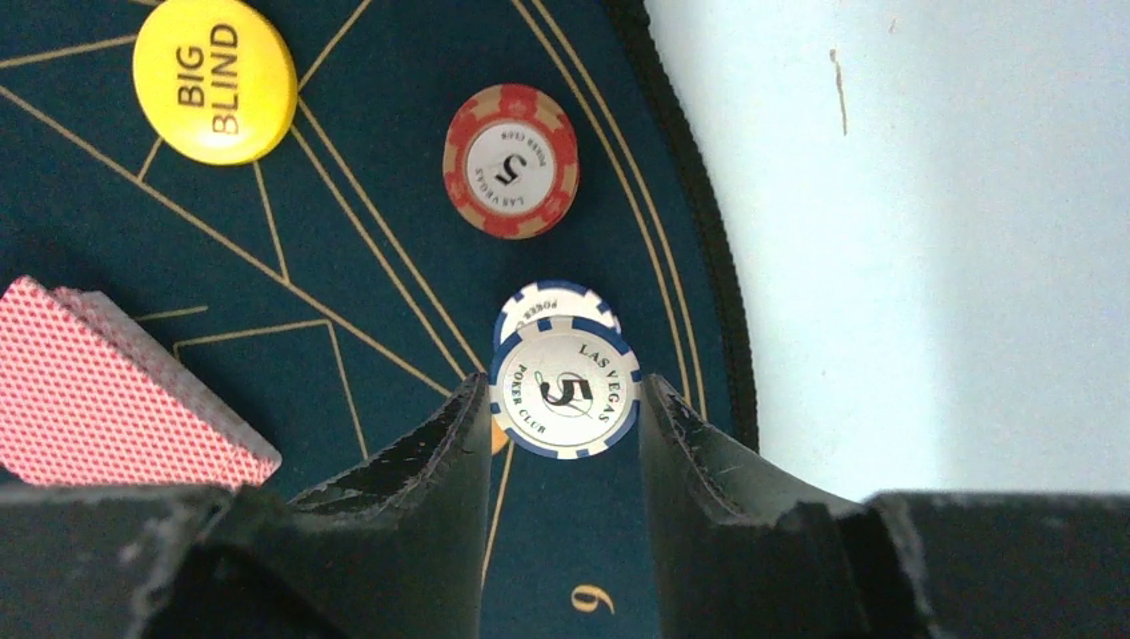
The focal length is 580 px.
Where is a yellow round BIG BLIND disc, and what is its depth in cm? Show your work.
Pixel: (213, 80)
Opposite edges: (133, 83), (296, 83)
Size in the image = 296 − 133 = 163 px
Real size ≈ 5.2 cm
Depth = focal length × real size / size in the image = 580 × 5.2 / 163 = 18.5 cm
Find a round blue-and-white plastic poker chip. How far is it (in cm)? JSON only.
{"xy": [565, 393], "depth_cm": 14.6}
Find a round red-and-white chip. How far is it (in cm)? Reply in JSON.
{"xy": [511, 160], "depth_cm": 16.9}
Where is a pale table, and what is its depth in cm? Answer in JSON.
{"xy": [933, 200], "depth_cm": 18.1}
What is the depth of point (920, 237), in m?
0.184
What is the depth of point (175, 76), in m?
0.175
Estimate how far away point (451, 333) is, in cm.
19.6
